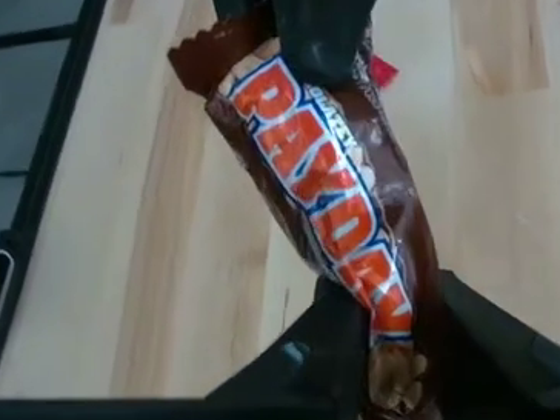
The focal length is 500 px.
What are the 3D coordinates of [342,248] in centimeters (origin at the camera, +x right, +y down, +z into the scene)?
(1.1, 0.7, 8.9)

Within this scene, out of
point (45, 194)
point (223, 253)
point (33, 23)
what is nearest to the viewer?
point (223, 253)

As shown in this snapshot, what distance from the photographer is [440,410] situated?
0.089 metres

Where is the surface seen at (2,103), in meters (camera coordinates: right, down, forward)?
(-0.910, -0.353, 1.818)

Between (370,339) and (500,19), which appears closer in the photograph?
(370,339)

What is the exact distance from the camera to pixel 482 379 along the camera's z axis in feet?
0.226

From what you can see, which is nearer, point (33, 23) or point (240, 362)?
point (240, 362)

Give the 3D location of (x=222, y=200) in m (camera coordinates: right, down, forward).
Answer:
(-0.028, -0.005, 0.260)

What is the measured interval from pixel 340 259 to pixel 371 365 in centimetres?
2.0

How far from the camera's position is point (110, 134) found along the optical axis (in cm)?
30.9

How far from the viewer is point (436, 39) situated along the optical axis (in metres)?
0.250

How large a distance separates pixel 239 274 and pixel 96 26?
219 millimetres

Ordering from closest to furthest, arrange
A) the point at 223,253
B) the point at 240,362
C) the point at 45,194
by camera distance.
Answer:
1. the point at 240,362
2. the point at 223,253
3. the point at 45,194

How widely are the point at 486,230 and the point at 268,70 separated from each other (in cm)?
14.5

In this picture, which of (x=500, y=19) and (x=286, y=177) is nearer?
(x=286, y=177)

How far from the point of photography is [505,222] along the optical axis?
0.200 metres

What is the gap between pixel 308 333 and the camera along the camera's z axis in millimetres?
75

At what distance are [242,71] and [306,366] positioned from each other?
55mm

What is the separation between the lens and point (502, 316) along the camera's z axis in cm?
7.8

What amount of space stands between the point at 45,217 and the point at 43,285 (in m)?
0.041

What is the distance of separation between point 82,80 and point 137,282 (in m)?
0.152

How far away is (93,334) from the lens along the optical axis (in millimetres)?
258

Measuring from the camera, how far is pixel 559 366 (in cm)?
6.1
